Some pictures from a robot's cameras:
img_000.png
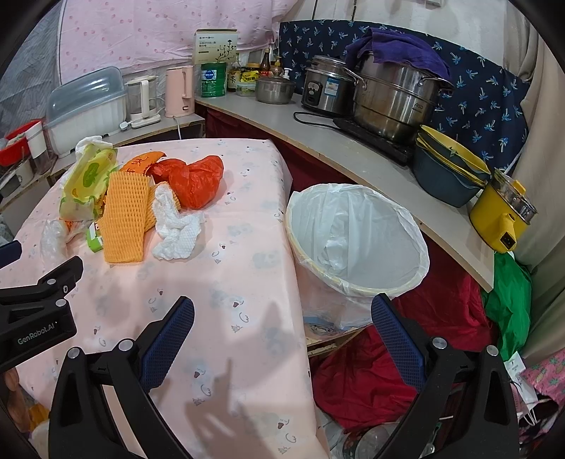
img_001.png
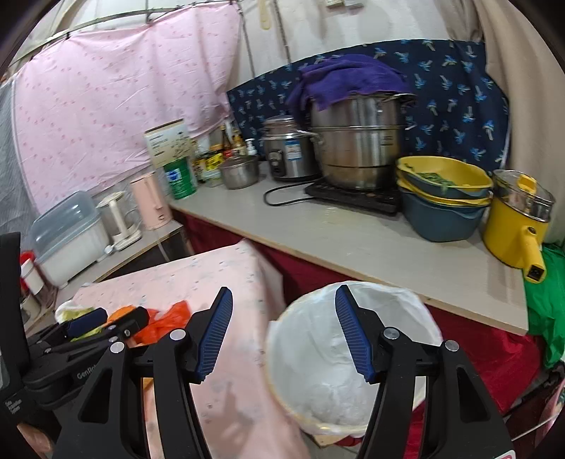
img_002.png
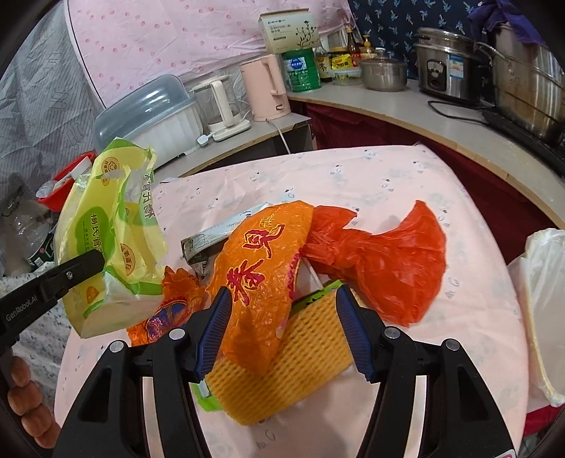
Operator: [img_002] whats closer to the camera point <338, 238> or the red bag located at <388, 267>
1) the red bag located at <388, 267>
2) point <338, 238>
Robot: 1) the red bag located at <388, 267>
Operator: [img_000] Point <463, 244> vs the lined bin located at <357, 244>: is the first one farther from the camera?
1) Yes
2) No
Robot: 2) No
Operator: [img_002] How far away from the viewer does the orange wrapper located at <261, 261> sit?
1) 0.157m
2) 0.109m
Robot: 1) 0.157m
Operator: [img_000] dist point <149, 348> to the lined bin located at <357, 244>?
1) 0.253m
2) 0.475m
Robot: 2) 0.475m
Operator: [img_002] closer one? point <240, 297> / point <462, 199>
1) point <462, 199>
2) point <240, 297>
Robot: 2) point <240, 297>
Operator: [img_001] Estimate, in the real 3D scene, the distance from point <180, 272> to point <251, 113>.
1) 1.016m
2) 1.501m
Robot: 1) 1.016m
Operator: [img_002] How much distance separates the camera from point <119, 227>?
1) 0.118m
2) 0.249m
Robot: 1) 0.118m
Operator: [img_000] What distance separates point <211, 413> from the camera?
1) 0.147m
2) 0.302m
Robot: 1) 0.147m
